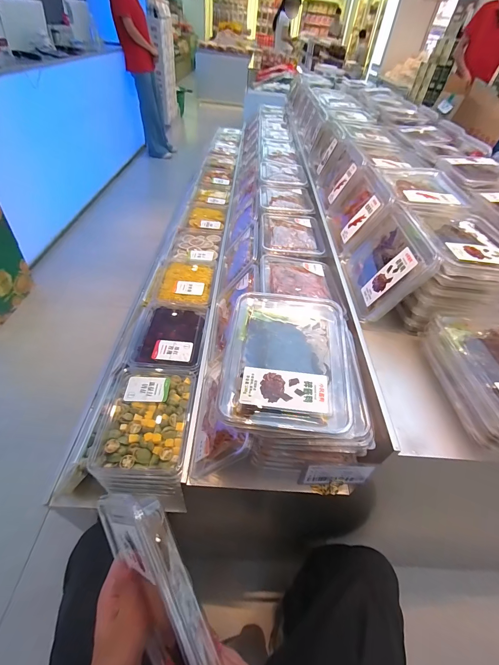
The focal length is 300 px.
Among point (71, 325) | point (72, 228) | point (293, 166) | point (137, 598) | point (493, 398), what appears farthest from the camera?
point (72, 228)

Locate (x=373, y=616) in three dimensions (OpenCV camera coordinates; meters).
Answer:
(0.198, 0.453, 0.461)

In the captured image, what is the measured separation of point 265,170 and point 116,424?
941 millimetres

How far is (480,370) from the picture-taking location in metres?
0.389

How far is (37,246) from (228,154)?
126.4 centimetres

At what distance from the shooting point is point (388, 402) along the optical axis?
40.9cm

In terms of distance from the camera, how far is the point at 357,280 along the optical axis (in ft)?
1.939

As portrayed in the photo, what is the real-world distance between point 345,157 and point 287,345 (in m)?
0.721

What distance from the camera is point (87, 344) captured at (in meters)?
1.730

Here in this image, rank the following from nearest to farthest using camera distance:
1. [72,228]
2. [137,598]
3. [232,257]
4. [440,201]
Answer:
[137,598] → [440,201] → [232,257] → [72,228]

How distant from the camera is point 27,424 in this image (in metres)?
1.386

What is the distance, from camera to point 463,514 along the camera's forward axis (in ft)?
5.204

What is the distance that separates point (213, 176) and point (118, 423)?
4.304ft

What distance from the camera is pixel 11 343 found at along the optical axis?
4.897 ft

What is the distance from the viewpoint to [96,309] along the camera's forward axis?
5.998 feet

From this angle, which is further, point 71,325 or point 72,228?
point 72,228

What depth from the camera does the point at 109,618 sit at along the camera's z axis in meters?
0.297

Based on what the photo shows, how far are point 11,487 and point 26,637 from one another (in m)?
0.617

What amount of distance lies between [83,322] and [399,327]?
1735mm

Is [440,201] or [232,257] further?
[232,257]

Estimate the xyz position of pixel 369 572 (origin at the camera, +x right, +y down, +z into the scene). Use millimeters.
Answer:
(208, 419, 507)

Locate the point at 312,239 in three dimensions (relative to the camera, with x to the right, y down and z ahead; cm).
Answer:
(15.4, -22.6, 74.7)

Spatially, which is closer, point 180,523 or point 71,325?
point 180,523
